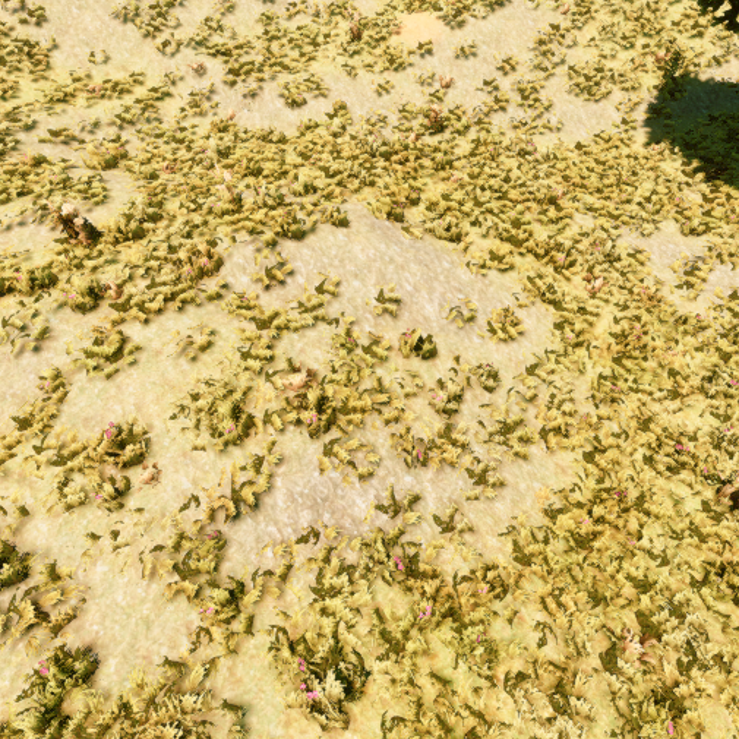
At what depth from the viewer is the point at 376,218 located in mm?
10102

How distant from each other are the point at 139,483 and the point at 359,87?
41.7 ft

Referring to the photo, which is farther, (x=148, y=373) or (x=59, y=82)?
(x=59, y=82)

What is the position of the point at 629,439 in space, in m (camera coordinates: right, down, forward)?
(4.66, 1.25, 8.19)

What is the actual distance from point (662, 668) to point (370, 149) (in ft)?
38.0

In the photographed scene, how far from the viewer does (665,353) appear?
9274 millimetres

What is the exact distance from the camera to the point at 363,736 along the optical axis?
4951mm

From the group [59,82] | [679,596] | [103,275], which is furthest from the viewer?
[59,82]

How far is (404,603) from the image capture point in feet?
19.4

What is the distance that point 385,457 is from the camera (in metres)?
7.02

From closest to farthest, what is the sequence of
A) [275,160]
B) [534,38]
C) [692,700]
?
[692,700] → [275,160] → [534,38]

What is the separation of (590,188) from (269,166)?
27.6 ft

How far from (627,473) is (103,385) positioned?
330 inches

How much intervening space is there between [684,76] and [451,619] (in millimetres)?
17091

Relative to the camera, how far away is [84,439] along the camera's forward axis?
6598 millimetres

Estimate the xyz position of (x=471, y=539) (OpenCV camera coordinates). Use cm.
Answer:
(147, 241, 664)

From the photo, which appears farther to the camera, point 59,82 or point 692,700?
point 59,82

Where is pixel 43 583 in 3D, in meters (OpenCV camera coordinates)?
(-3.74, 2.45, 5.58)

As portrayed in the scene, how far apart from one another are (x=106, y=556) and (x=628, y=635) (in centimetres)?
661

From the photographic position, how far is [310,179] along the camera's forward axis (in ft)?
34.3

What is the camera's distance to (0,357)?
7.23 meters

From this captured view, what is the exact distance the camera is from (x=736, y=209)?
11264 mm

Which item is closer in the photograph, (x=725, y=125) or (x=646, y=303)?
(x=646, y=303)
